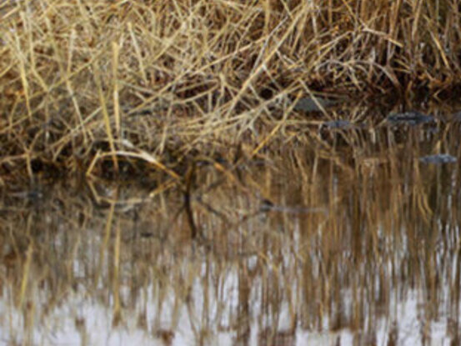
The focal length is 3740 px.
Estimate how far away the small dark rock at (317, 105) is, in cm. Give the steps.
Opposite edges: (295, 103), (334, 106)
Physical size ≈ 17.6 cm
Size in the image = √((334 − 295)² + (106 − 103)²) = 39 px
Depth = focal length × physical size / size in the image = 3740 × 17.6 / 39 = 1687.8 cm
